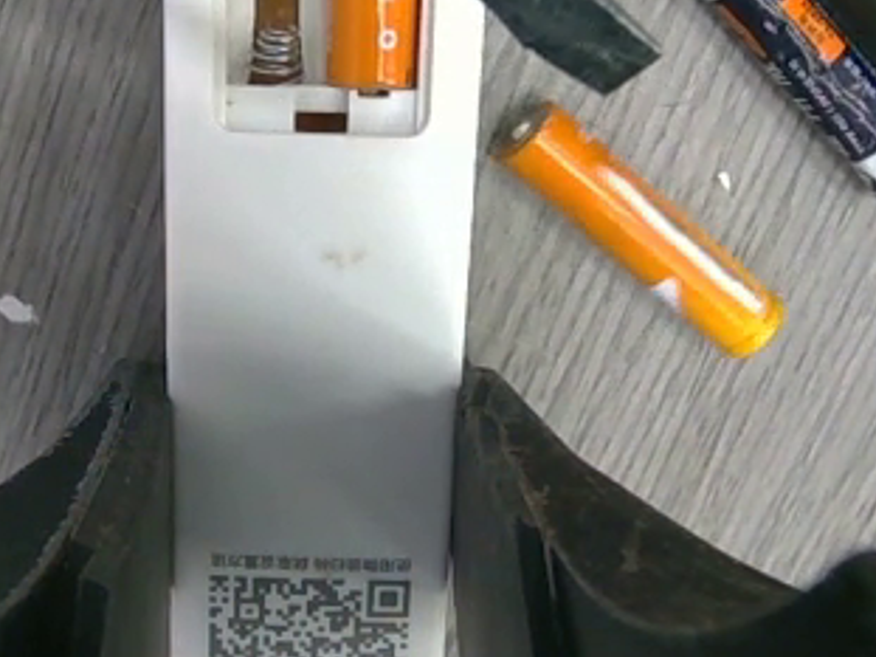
1. Measuring horizontal pixel position from the image's left edge, is the orange battery at <629, 218> farther from that edge than the white casing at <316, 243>? Format: JSON
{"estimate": "yes"}
2. If the white casing were stacked directly on top of the orange battery at <629, 218>, which way would the white casing have to shift sideways in the image: left or right? Format: JSON
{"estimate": "right"}
